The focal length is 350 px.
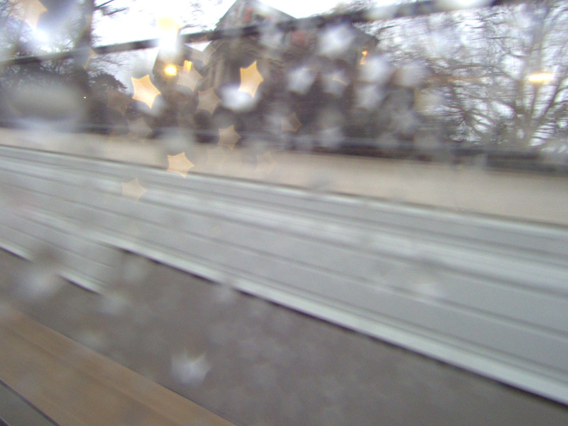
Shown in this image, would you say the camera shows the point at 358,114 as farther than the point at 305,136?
No

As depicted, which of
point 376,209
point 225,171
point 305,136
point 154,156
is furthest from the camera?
point 154,156

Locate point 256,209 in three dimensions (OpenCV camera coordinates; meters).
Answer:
(-0.20, -0.02, 2.55)

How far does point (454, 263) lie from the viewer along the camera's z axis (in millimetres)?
1945

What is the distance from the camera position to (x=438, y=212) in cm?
200

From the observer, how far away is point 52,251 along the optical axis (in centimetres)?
378

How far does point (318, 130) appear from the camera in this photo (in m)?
2.50

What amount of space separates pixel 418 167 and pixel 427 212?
23.4 feet

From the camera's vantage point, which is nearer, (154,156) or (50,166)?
(50,166)

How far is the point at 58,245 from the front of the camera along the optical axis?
12.0ft

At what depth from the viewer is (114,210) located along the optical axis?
3.29 meters

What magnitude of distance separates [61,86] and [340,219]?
4060 millimetres

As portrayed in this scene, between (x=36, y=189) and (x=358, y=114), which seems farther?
(x=36, y=189)

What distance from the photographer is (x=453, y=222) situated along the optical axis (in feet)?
6.48

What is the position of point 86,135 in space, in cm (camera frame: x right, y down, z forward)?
(-214, -81, 370)

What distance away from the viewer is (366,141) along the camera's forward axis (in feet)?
7.73

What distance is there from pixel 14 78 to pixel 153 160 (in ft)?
28.5

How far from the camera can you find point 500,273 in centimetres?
185

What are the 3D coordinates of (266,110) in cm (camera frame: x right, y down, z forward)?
(-13, -70, 250)

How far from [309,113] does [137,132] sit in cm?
1379

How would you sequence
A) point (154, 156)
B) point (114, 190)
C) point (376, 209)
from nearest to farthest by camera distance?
point (376, 209)
point (114, 190)
point (154, 156)

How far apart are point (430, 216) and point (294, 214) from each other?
33.1 inches

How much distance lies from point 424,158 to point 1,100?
8918 millimetres
